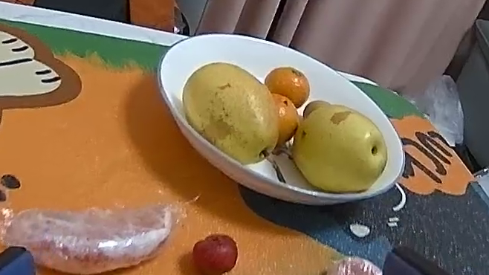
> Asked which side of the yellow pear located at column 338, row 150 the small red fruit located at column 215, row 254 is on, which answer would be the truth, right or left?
left
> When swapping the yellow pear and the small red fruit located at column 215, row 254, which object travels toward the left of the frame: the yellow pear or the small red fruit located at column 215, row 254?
the yellow pear
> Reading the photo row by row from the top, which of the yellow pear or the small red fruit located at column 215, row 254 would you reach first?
the yellow pear
